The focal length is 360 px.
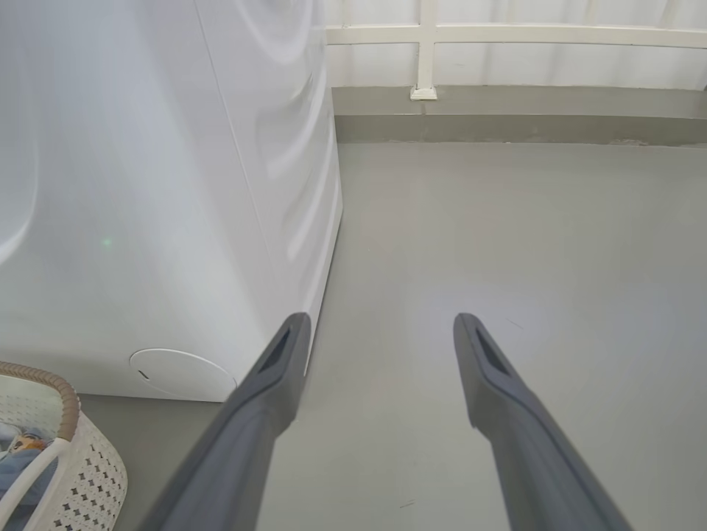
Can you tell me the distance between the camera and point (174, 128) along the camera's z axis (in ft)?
0.60

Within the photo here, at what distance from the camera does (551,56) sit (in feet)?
3.14

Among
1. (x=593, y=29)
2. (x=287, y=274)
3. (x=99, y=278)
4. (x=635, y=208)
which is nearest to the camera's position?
(x=99, y=278)

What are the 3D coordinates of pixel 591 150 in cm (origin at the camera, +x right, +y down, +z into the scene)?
(58.5, -28.4, 86.3)

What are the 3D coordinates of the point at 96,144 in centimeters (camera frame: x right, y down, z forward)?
(-13.7, -6.4, 19.4)

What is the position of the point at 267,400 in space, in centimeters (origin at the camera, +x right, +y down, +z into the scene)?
(-1.7, 2.7, 7.4)

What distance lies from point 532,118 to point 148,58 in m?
0.93

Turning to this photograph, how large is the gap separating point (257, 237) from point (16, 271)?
187mm

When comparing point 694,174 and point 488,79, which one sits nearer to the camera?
point 694,174

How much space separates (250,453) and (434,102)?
102.6 centimetres

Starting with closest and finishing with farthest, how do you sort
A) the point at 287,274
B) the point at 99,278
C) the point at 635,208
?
the point at 99,278 < the point at 287,274 < the point at 635,208

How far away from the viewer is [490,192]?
0.74m

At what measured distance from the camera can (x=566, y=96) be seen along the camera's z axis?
946 millimetres

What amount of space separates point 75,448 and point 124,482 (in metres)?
0.10

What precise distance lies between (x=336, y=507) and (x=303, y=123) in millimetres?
381

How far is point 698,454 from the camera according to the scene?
34.3 cm

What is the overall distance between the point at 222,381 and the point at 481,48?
103.4 centimetres

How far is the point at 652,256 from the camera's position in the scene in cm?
56.5

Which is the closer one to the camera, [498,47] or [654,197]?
[654,197]

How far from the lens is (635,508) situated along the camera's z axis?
0.32 m

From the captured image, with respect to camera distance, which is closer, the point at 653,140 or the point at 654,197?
the point at 654,197

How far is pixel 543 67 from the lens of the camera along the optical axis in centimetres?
97.9

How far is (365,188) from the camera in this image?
780mm
